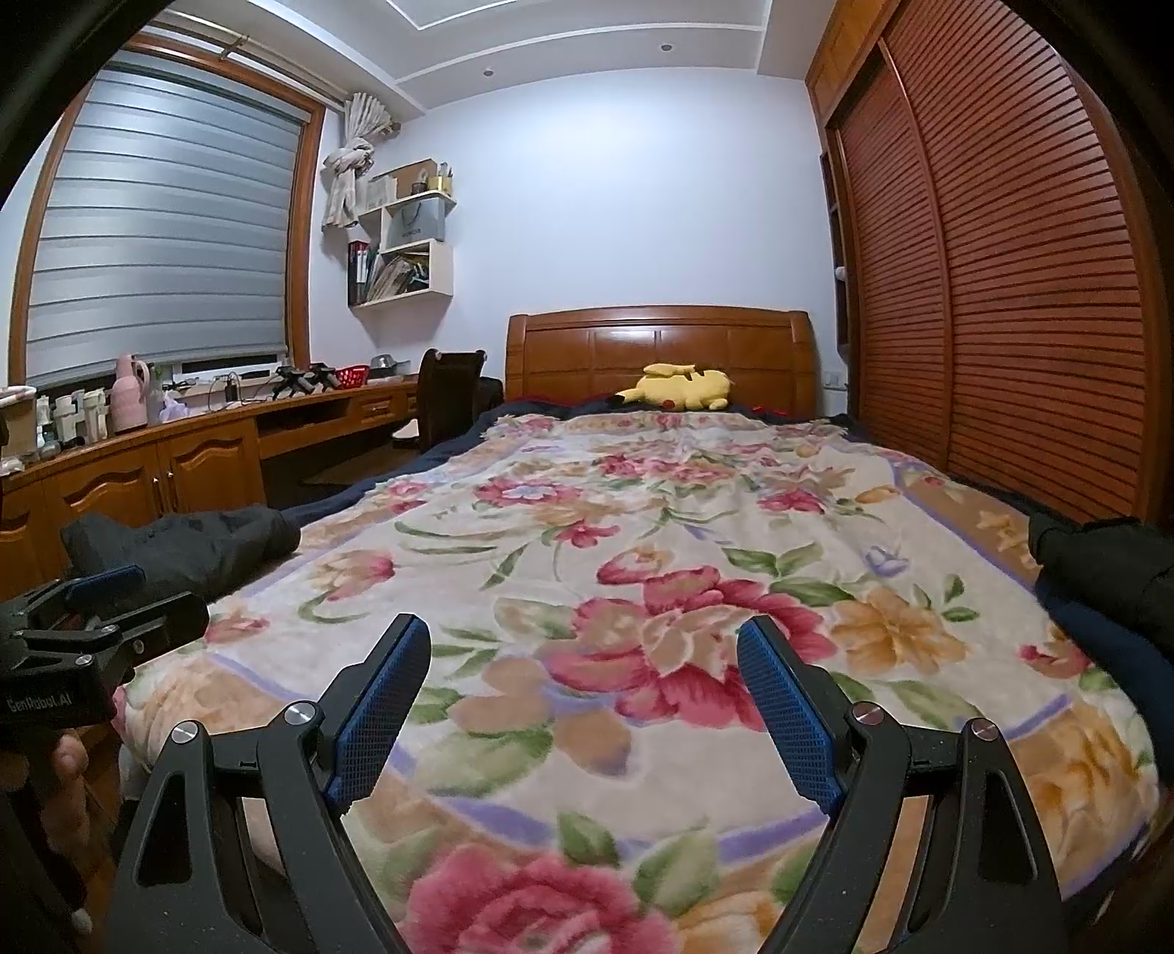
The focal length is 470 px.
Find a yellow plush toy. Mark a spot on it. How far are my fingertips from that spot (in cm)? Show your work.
Where the fingertips would meet: at (585, 633), depth ≈ 12.9 cm
Yellow plush toy: at (666, 385), depth ≈ 177.7 cm
Forward = object depth - fingertip depth = 177.7 - 12.9 = 164.8 cm
Right of the fingertips ≈ 33.4 cm
Down from the fingertips ≈ -51.1 cm
Distance = √(forward² + right² + down²) = √(164.8² + 33.4² + (-51.1)²) = 175.7 cm
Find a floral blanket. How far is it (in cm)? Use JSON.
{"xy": [585, 783], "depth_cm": 21.1}
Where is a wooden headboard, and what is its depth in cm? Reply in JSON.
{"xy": [560, 356], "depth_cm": 201.3}
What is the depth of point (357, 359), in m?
2.14
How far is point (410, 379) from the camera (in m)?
2.04
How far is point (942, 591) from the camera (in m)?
0.37
